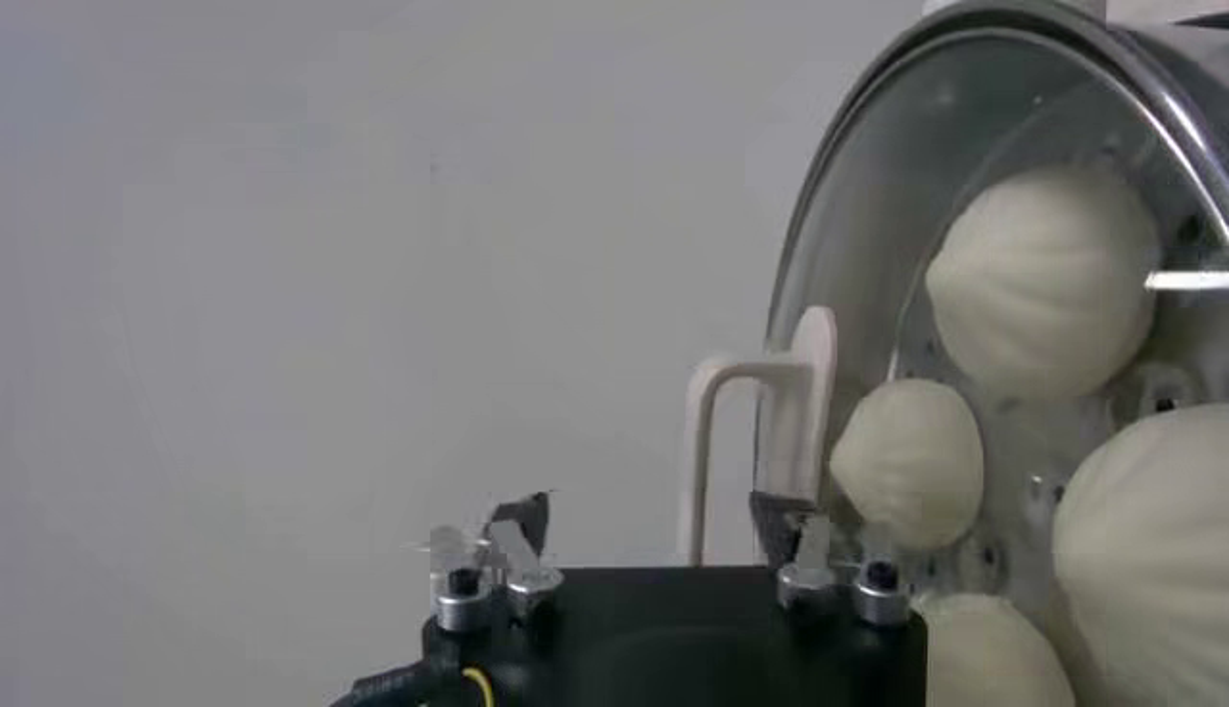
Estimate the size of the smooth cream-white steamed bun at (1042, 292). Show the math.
True size ≈ 8.0 cm
Opposite edges: (1042, 170), (1042, 398)
Size in the image = 398 - 170 = 228 px
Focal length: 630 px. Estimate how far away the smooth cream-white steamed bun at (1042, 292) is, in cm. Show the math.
Depth = focal length · true size / size in the image = 630 · 8.0 / 228 = 22.1 cm
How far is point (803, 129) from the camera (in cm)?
53.0
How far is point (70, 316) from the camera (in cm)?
54.0
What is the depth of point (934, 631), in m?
0.23
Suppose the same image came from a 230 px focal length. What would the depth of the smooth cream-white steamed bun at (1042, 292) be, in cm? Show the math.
Depth = focal length · true size / size in the image = 230 · 8.0 / 228 = 8.1 cm
